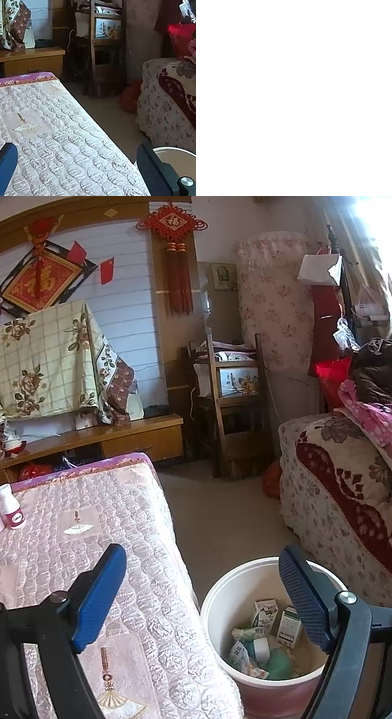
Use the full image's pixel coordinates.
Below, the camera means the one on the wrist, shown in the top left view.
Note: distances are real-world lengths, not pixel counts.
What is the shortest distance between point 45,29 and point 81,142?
156.6cm

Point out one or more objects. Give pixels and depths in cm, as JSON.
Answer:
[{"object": "wooden cabinet", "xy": [17, 62], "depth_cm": 137.2}, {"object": "chair", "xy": [102, 43], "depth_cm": 152.2}, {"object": "table", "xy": [46, 130], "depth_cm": 43.9}]

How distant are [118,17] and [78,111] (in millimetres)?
1256

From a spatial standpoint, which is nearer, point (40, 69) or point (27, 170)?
point (27, 170)

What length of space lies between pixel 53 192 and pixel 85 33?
144.6 centimetres

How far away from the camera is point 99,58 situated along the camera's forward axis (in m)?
1.585

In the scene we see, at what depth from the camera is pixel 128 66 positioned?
169.1 cm

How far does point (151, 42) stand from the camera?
165.2cm

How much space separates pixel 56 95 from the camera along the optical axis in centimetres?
62.9

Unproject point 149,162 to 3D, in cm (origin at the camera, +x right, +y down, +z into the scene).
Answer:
(3.0, 3.6, 9.4)

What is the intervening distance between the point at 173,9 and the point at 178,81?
2.756 feet

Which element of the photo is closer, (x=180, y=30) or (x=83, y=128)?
(x=83, y=128)

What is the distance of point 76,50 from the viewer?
66.34 inches

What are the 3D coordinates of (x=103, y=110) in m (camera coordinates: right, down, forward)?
(0.048, 0.101, 1.448)

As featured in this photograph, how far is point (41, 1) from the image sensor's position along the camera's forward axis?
5.016 feet

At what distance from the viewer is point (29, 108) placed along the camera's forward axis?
53.0cm

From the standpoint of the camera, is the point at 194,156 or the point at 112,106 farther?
the point at 112,106

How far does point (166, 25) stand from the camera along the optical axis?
4.717ft
